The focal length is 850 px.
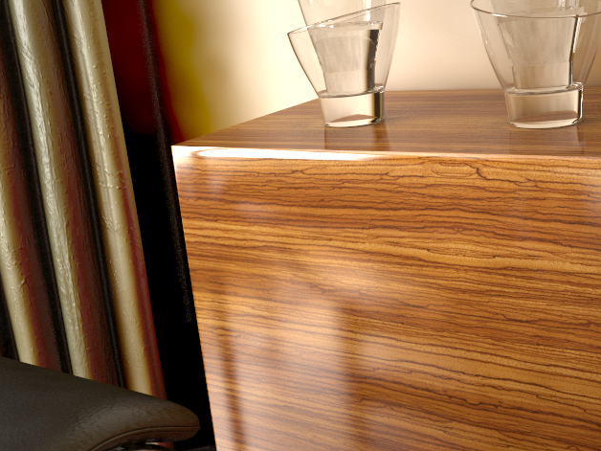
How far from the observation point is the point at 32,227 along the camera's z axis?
154 centimetres

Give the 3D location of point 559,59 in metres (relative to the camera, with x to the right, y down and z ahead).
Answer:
(0.28, -0.18, 0.91)

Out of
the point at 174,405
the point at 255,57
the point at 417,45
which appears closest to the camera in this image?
the point at 174,405

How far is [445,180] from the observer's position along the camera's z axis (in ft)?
2.98

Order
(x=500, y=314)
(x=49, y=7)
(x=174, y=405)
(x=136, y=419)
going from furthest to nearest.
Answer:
(x=49, y=7) > (x=500, y=314) > (x=174, y=405) > (x=136, y=419)

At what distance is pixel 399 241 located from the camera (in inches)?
38.1

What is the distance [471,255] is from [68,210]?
2.80 feet

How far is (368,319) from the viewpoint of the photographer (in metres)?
1.03

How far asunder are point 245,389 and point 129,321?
1.55ft

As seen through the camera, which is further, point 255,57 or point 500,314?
point 255,57

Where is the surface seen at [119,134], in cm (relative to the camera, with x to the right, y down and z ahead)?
(-32, -16, 151)

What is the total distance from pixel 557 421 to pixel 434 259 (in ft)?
0.70

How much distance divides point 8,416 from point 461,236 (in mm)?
490

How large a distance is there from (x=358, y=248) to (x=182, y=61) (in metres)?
0.81

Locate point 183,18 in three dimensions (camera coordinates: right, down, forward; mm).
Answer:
(-230, -405, 1633)

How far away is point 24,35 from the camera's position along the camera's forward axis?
4.74 feet

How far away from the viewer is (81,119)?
1570mm

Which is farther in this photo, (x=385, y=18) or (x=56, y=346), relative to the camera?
(x=56, y=346)

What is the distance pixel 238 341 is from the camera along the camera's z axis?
1168mm

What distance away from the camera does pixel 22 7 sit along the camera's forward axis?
1429mm

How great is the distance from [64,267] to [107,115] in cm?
29

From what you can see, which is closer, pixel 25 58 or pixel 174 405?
pixel 174 405

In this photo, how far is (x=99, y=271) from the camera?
5.36ft
